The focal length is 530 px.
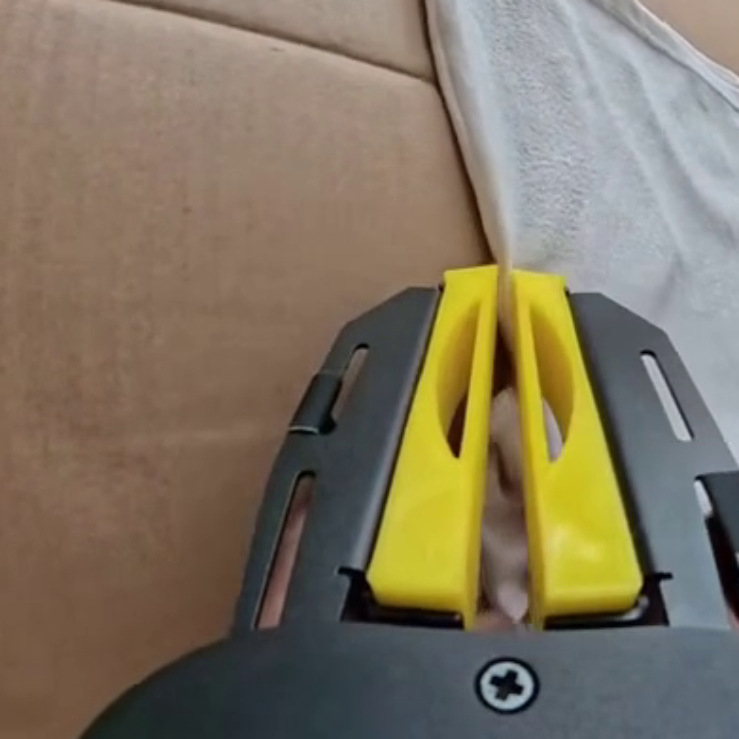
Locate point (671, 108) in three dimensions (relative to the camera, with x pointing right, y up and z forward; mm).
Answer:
(289, 251, 416)

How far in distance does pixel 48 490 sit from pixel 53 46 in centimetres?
16.5

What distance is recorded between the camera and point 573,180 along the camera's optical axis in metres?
0.309

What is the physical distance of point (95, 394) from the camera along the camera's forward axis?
0.591 feet

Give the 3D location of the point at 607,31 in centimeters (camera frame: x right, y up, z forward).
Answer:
(19.7, 29.1, 36.4)

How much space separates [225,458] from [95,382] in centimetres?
5.5

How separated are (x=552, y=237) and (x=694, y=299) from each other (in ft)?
0.642

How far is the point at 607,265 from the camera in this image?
31.6 centimetres

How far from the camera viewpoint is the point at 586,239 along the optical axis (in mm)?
307

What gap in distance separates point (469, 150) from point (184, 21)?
0.162 meters

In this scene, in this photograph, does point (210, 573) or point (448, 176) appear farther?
point (448, 176)

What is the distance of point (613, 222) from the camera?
0.327 m

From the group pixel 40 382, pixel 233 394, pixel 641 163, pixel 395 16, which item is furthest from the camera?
pixel 641 163

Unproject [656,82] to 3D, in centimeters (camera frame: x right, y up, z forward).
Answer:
(26.7, 27.2, 40.5)

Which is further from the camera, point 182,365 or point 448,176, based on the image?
point 448,176

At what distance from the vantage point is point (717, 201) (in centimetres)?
44.1

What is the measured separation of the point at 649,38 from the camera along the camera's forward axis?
40.6 cm

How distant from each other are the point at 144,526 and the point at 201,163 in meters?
0.139

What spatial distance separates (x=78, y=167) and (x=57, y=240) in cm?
2.9

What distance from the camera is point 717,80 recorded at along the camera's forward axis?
491 mm

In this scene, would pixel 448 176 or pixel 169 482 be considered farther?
pixel 448 176

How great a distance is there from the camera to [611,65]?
1.178ft

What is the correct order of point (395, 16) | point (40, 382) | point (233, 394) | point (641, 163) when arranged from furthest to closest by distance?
point (641, 163)
point (395, 16)
point (233, 394)
point (40, 382)
